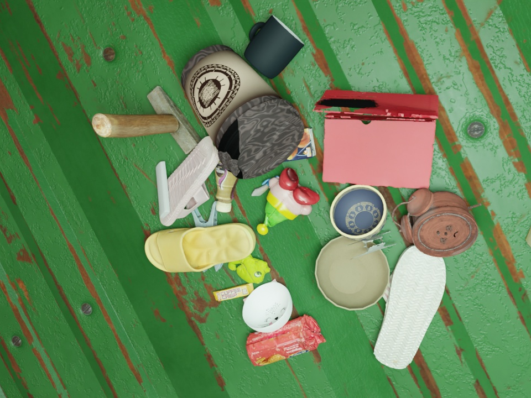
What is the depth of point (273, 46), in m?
0.966
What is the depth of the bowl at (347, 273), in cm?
104.0
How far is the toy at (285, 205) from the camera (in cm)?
105.5
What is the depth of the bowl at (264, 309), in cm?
109.9
